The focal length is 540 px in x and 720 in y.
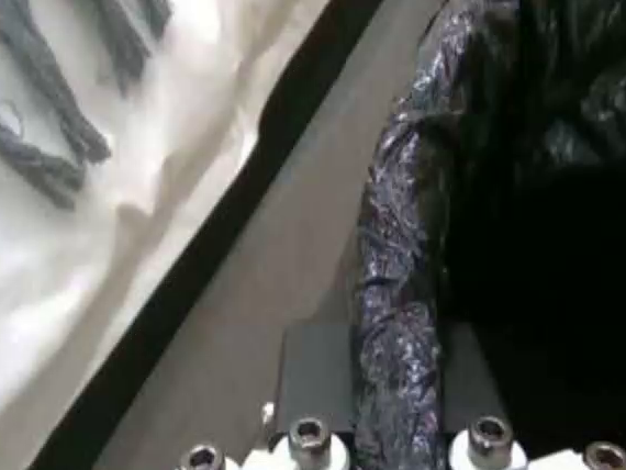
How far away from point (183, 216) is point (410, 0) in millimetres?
617

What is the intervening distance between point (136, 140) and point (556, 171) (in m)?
0.281

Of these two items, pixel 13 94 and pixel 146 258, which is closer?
pixel 13 94

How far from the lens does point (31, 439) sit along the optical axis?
330 mm

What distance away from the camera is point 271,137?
23.81 inches

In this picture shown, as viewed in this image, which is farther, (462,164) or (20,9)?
(20,9)

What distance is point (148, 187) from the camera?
0.378 meters

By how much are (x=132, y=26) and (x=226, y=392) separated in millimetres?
316

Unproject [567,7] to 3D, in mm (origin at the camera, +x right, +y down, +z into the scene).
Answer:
(69, -46, 148)

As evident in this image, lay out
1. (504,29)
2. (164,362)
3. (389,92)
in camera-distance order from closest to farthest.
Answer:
(504,29), (164,362), (389,92)

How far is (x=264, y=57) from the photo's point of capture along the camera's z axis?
0.532 metres

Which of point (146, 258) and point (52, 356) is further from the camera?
point (146, 258)

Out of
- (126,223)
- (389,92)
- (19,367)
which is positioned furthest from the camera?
(389,92)

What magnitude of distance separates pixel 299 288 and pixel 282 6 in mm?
248

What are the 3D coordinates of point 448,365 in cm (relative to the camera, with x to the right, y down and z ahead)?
(3.1, 2.2, 12.1)

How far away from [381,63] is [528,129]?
26.14 inches

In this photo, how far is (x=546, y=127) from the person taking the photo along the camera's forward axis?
6.48 inches

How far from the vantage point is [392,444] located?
10.1 centimetres

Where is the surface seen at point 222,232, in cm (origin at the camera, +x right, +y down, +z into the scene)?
(-9.0, -0.1, 53.5)

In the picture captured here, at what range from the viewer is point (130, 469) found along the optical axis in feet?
1.544

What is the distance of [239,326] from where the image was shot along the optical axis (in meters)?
0.583

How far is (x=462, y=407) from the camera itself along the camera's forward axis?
0.362ft

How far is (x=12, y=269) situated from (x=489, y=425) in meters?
0.288
